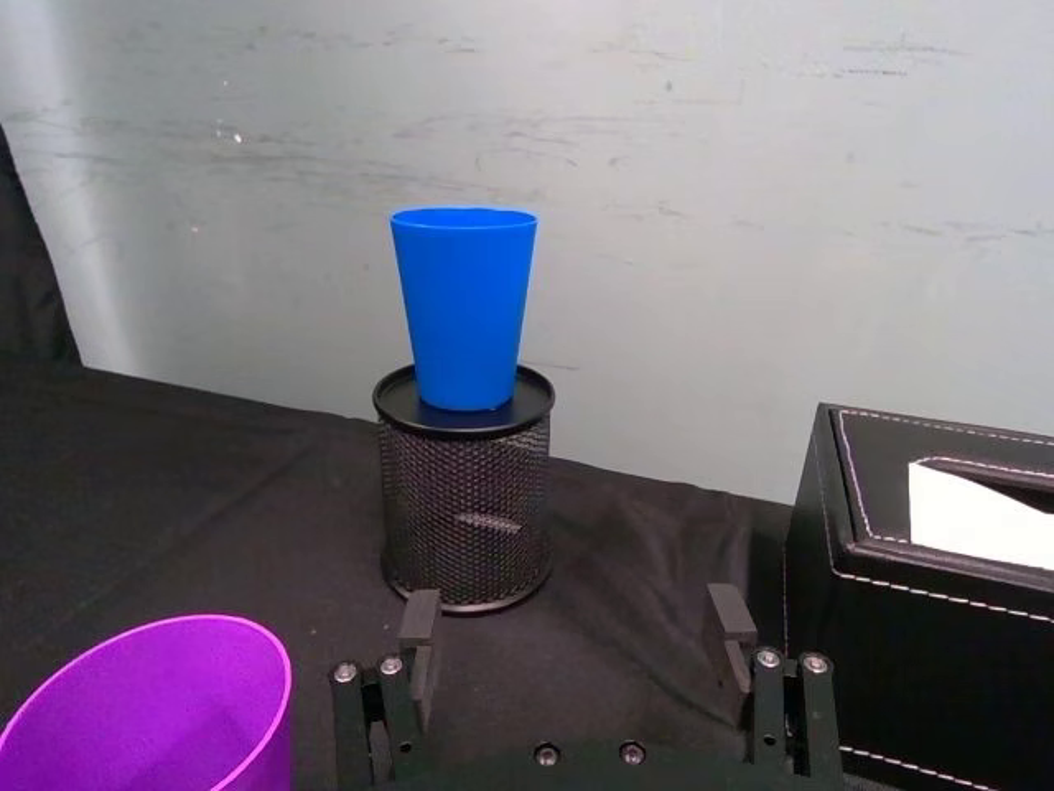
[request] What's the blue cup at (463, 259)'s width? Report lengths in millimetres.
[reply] about 50 millimetres
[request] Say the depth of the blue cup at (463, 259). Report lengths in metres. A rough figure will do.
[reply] about 0.25 metres
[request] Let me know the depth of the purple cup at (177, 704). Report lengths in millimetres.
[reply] about 186 millimetres
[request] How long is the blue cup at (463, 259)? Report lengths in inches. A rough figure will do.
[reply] about 4 inches
